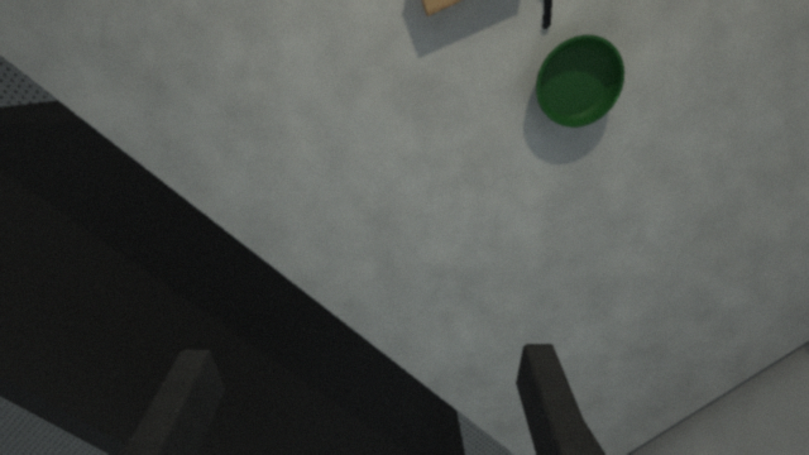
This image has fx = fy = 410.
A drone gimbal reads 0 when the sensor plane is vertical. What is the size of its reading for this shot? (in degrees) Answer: 68
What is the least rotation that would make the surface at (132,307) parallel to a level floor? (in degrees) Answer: 90
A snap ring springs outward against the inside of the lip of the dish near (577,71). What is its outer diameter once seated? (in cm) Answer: 7
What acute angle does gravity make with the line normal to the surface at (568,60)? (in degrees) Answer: 0
